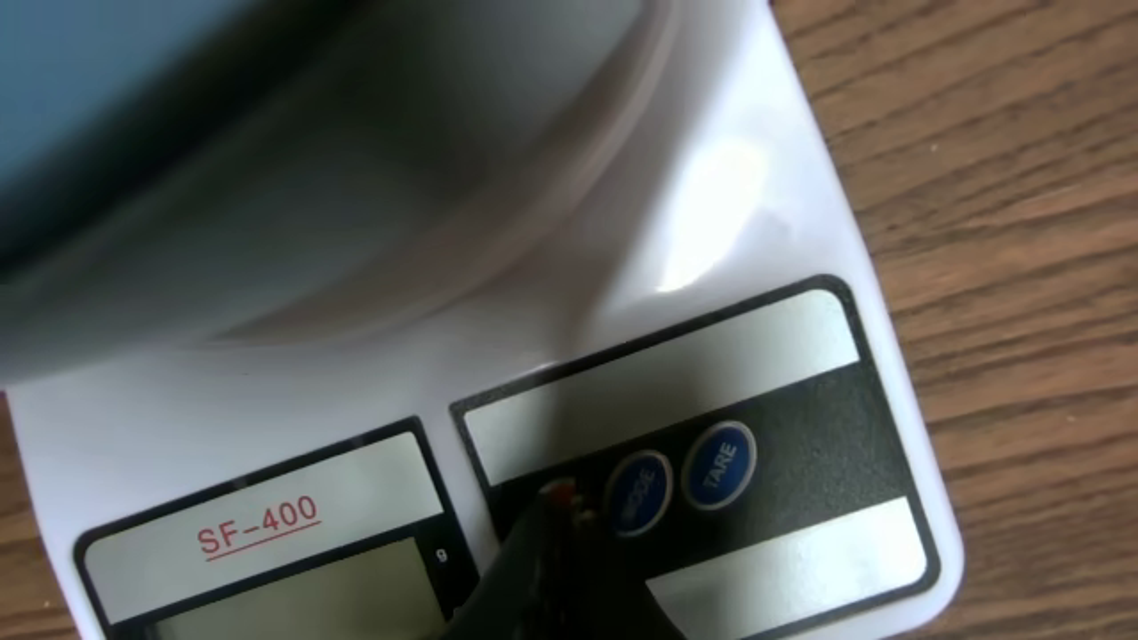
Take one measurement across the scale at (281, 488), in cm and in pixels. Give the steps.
Physical size ≈ 15.1 cm
Edges: (61, 583), (876, 287)
Size in pixels = √((876 − 61)² + (583 − 287)²) = 867 px
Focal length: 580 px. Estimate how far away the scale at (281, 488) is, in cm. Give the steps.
Depth = focal length × physical size / size in pixels = 580 × 15.1 / 867 = 10.1 cm
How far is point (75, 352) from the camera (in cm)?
10.0
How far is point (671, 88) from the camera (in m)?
0.10
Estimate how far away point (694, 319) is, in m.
0.10
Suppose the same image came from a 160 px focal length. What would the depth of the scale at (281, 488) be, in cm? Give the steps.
Depth = focal length × physical size / size in pixels = 160 × 15.1 / 867 = 2.8 cm
